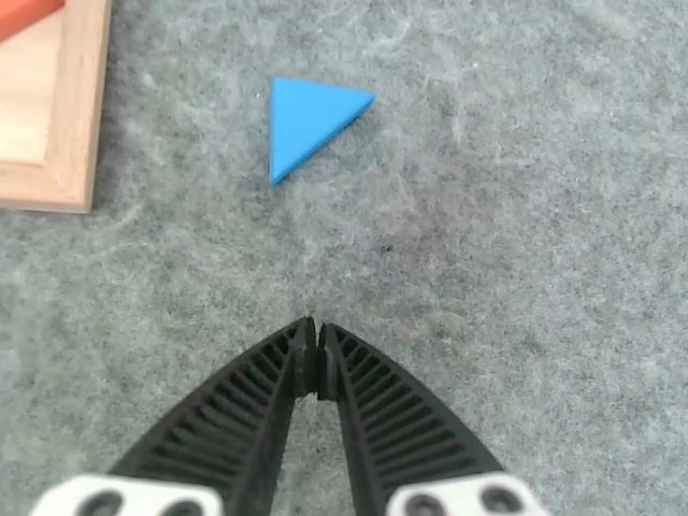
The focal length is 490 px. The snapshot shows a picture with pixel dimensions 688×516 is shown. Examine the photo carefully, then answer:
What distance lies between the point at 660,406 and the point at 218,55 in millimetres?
212

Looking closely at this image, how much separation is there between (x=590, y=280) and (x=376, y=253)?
0.297 feet

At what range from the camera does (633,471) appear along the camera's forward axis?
0.184m

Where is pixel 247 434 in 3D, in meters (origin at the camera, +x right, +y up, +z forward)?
(-0.017, -0.034, 0.092)

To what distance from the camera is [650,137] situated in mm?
216

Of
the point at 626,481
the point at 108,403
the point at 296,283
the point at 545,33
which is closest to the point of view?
the point at 108,403

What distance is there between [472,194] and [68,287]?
0.453 ft

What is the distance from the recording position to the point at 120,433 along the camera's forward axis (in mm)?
137

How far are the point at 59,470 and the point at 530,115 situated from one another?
201 mm

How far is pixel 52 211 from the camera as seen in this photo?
142 mm

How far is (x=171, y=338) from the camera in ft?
0.477

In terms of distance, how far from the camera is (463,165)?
0.604ft

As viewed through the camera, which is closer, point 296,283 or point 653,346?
point 296,283

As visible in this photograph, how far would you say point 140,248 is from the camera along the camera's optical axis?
0.147 m

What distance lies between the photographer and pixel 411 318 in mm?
169

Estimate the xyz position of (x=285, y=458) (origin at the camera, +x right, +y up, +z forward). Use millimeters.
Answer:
(-16, -63, 149)

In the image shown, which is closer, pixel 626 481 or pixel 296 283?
pixel 296 283

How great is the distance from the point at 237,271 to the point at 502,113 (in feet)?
0.396

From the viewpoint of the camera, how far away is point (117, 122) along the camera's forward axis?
0.495ft

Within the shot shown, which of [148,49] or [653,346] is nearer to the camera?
[148,49]

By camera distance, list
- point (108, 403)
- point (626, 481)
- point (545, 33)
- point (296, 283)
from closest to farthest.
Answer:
point (108, 403) → point (296, 283) → point (626, 481) → point (545, 33)

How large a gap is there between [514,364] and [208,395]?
0.120 metres

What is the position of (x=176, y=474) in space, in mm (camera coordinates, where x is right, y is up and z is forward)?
(-27, -37, 81)
